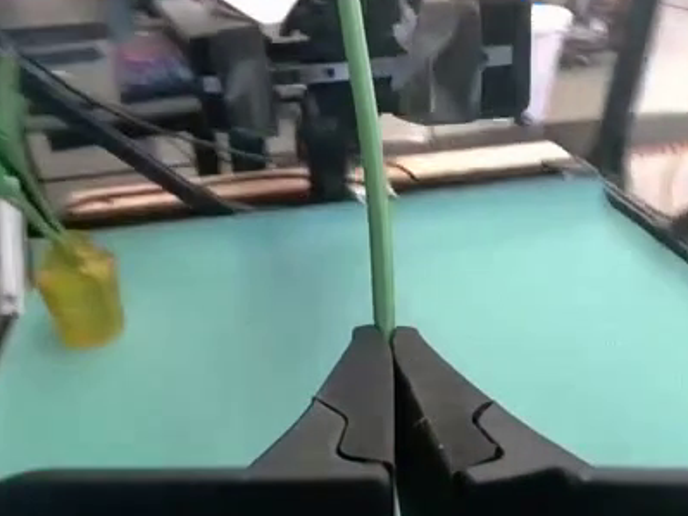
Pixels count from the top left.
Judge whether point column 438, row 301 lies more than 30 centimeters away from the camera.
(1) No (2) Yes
(2)
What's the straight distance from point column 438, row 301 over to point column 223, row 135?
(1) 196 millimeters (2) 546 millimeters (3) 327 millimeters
(3)
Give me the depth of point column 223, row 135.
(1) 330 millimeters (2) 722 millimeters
(1)
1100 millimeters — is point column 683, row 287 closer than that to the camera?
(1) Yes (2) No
(1)
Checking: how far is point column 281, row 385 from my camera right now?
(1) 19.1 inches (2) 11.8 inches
(1)
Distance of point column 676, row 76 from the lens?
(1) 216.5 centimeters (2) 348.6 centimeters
(2)
